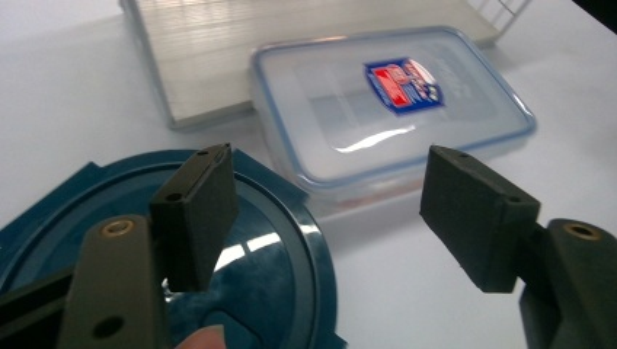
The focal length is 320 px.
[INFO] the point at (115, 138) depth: 241 mm
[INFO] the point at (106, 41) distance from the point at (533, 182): 417 mm
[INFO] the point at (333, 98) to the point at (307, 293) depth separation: 59 mm
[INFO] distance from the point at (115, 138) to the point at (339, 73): 176 mm
